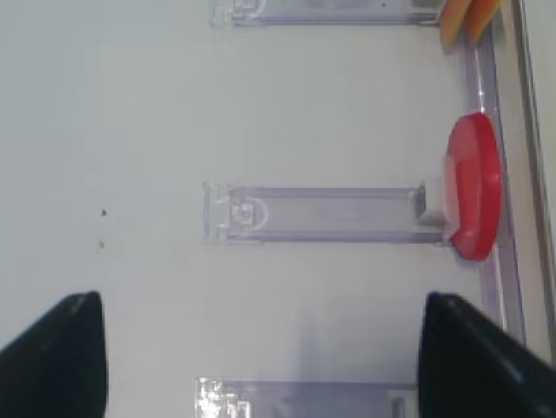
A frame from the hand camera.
From the camera, how far is pixel (207,369)?
(A) 70.1 cm
(B) 38.7 cm
Answer: (B)
From this vantage point, how far off is pixel (269,181)?
(A) 41.6 cm
(B) 21.9 cm
Answer: (A)
How far away does pixel (475,290) sit from the point where this was shot?
(A) 18.6 cm
(B) 185.3 cm
(C) 86.1 cm
(D) 40.0 cm
Answer: (D)
In this picture, how far from the camera is pixel (120,146)?
(A) 25.3 cm
(B) 70.2 cm
(C) 42.1 cm
Answer: (C)
Estimate the camera's range to pixel (339,390).
(A) 18.4 cm
(B) 38.4 cm
(C) 8.8 cm
(D) 80.3 cm
Answer: (B)
What's the spatial distance between pixel (26,260) and pixel (339,390)?
(A) 41.7 cm
(B) 19.9 cm
Answer: (B)
